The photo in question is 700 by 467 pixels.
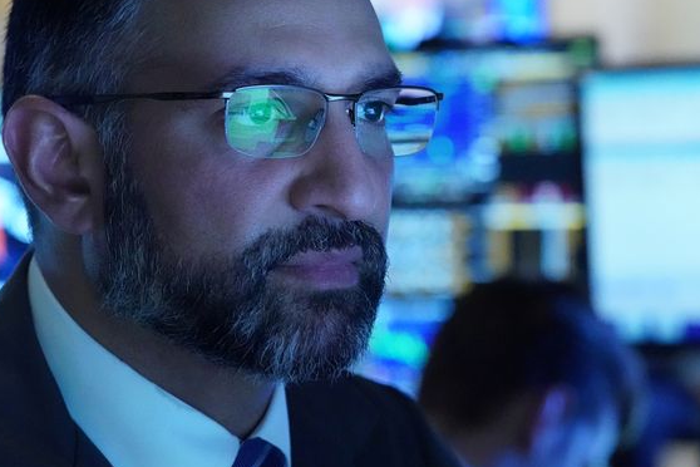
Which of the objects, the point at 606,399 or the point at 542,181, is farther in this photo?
the point at 542,181

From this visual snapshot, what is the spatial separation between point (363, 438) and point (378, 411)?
1.8 inches

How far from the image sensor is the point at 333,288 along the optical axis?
1135 mm

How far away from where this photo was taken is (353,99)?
114cm

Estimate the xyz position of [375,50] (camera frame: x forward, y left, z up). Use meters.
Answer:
(1.18, -0.02, 0.16)

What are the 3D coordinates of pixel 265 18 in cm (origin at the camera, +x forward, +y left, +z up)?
(114, 7, 18)

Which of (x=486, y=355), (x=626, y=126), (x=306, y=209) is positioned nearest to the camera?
(x=306, y=209)

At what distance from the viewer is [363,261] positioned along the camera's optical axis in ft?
3.76

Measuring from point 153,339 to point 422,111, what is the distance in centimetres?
33

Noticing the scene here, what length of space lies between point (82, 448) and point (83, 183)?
23cm

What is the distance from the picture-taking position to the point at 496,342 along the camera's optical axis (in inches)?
85.9

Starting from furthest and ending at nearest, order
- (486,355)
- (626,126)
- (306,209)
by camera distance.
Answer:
1. (626,126)
2. (486,355)
3. (306,209)

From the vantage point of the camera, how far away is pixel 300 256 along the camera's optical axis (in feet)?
3.65

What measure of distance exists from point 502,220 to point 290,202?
1805mm

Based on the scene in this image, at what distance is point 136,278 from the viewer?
1.15 m

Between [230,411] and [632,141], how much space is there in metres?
1.73

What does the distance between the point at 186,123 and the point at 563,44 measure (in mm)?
1825

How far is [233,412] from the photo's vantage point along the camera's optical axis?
121 cm

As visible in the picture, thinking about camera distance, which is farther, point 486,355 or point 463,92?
point 463,92

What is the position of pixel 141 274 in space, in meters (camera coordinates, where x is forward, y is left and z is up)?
(1.14, 0.18, -0.03)

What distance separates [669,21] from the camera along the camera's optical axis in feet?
14.7

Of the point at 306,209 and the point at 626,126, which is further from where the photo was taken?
the point at 626,126

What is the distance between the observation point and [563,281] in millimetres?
2395
